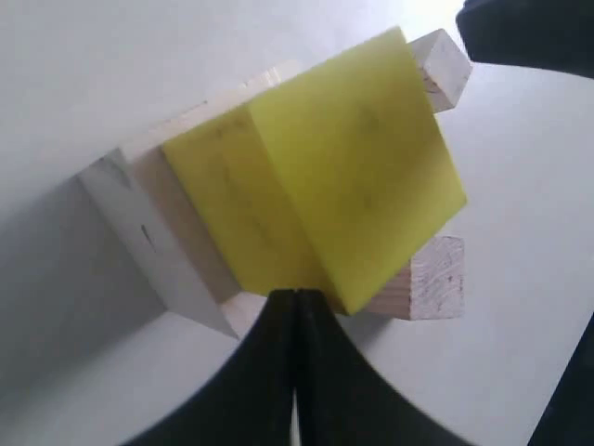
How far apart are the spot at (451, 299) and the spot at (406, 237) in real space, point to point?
About 170 millimetres
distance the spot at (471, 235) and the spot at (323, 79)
About 296 millimetres
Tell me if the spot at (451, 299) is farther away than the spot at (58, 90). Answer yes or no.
Yes
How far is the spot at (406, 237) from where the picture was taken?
About 130 millimetres
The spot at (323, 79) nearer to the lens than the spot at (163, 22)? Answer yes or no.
Yes
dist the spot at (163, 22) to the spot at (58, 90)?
About 65 millimetres
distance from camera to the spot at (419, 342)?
About 332 millimetres
